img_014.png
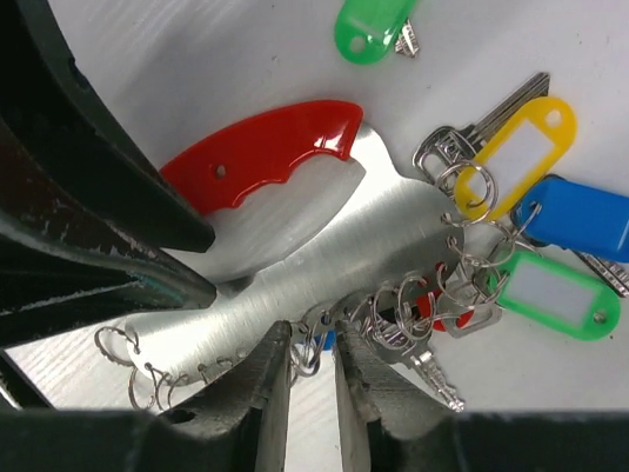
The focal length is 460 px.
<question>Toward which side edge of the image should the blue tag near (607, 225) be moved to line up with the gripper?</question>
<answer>left</answer>
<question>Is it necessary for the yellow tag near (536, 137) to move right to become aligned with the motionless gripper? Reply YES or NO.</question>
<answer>NO</answer>
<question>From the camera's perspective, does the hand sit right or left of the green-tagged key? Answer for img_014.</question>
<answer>left</answer>
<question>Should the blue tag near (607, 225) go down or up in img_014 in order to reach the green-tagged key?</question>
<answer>down</answer>
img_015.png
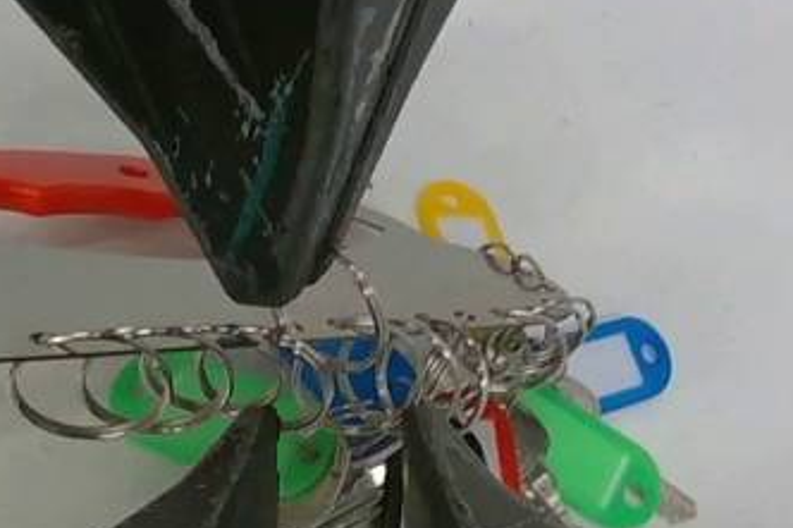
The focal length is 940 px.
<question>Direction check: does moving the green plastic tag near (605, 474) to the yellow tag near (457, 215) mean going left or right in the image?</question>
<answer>left</answer>
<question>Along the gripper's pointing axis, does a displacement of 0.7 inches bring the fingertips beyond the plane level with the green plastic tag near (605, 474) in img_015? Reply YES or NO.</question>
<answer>NO</answer>
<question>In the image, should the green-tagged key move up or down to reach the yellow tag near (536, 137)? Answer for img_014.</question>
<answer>up</answer>
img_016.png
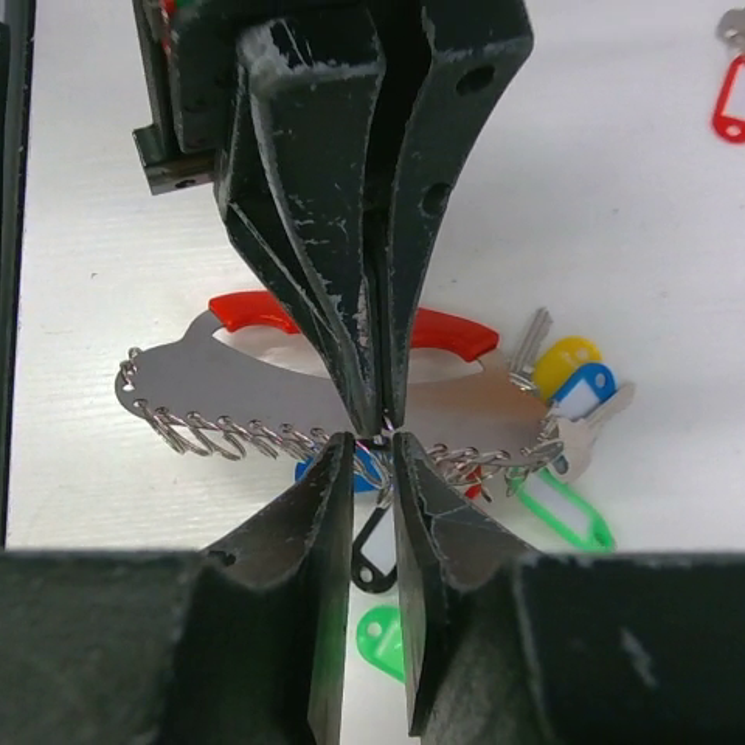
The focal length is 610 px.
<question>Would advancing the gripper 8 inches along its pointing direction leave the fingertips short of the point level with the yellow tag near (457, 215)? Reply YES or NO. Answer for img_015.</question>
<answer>NO</answer>
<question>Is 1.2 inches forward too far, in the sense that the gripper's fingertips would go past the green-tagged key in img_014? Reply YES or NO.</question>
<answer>YES</answer>
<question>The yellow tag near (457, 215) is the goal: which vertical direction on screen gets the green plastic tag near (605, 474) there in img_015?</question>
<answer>up</answer>
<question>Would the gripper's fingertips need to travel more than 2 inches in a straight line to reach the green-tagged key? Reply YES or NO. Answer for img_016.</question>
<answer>YES</answer>
